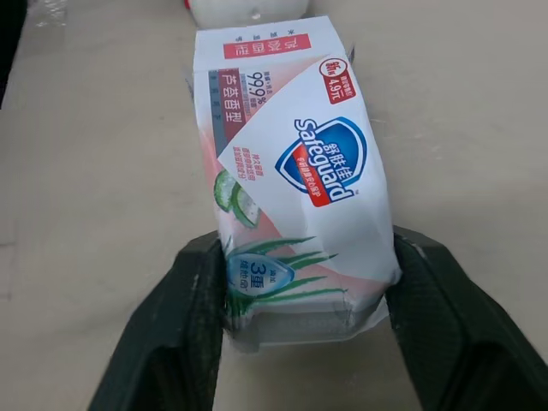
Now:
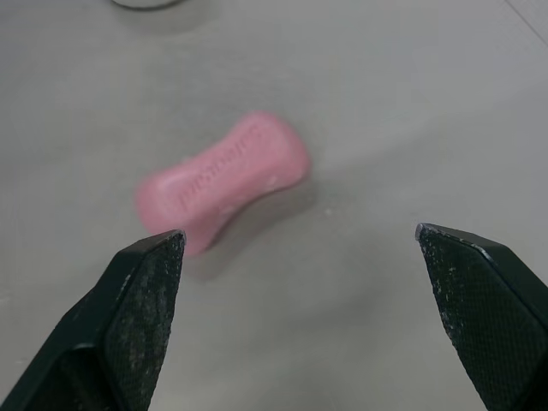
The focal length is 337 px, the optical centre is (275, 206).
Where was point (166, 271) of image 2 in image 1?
on the gripper
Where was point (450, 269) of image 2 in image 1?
on the gripper
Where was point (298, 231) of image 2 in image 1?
hidden
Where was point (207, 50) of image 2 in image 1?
hidden
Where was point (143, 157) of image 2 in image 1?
[199, 214]
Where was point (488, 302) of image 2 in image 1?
on the gripper
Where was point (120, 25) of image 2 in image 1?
hidden
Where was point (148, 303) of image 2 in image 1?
on the gripper
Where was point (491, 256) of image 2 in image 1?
on the gripper
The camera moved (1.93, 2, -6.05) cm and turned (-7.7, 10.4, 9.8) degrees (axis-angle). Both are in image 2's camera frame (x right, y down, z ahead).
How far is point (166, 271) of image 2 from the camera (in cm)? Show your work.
Same point in image 1: it moves with the camera, so can't triangulate
Depth by eye ≈ 8.4 cm
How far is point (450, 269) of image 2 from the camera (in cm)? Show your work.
Same point in image 1: it moves with the camera, so can't triangulate
Depth by eye ≈ 8.3 cm
